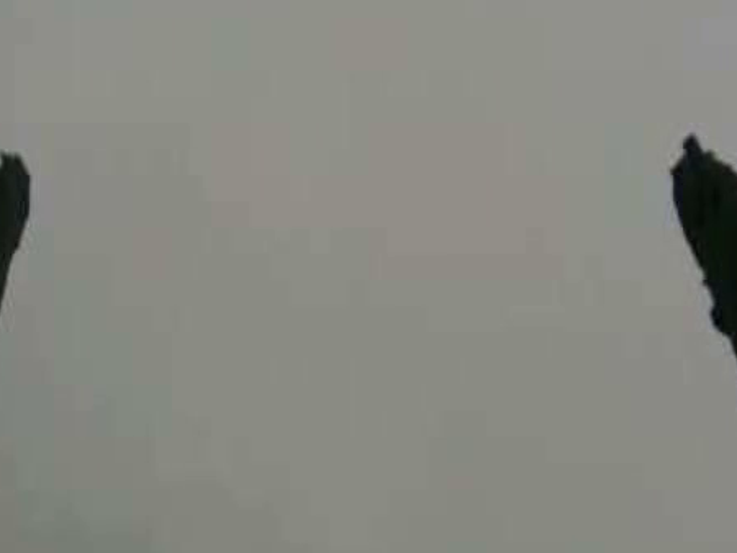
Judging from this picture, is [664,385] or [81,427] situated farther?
[81,427]

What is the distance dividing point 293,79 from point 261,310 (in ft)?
0.489

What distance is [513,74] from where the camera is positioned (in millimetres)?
590

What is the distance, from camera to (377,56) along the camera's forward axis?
2.028 ft

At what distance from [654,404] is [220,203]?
1.170 ft

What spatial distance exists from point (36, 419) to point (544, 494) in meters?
0.479

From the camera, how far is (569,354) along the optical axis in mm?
604

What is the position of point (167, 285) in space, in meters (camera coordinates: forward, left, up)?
(0.702, 0.180, -0.006)

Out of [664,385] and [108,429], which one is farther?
[108,429]

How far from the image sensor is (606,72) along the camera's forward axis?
1.870 ft

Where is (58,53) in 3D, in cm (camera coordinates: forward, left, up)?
(70.8, 28.9, 15.6)

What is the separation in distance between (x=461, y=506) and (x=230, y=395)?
0.206 meters

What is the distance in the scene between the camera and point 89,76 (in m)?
0.701

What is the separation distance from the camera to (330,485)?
2.225 feet

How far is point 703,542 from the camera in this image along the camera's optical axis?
1.948 feet

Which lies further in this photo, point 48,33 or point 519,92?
point 48,33

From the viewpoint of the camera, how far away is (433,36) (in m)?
0.603

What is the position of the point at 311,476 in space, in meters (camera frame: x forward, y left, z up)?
(0.682, 0.049, -0.125)

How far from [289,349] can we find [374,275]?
0.090m

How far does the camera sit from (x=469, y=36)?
595 mm

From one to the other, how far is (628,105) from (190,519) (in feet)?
1.488
